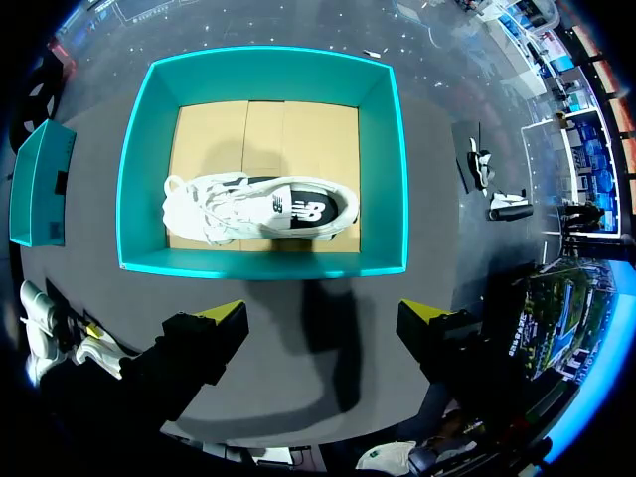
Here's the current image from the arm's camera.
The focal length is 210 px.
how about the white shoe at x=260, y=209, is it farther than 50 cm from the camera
nope
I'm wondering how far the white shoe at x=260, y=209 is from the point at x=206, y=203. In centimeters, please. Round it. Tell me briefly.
I get 7 cm.
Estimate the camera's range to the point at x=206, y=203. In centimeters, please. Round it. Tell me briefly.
Its depth is about 24 cm.
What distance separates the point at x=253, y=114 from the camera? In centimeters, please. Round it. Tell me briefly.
Close to 33 cm.
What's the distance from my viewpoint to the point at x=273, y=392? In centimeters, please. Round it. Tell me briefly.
The depth is 36 cm.
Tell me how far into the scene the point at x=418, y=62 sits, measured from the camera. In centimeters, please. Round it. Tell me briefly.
Roughly 132 cm from the viewpoint.
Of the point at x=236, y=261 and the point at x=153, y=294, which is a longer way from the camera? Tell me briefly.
That would be the point at x=153, y=294.
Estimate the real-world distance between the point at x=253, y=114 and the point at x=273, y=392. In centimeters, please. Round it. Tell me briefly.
Estimated: 57 cm.
